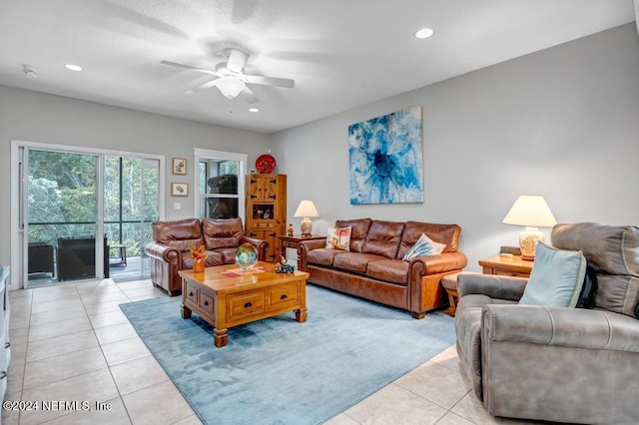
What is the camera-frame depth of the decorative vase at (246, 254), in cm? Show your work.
Opposite edges: (246, 242), (246, 270)
Actual span across the line of sight ≈ 28.5 cm
Apparent span = 270 - 242 = 28 px
Focal length ≈ 330 px
Distance = focal length · actual span / apparent span = 330 · 28.5 / 28 = 335.9 cm
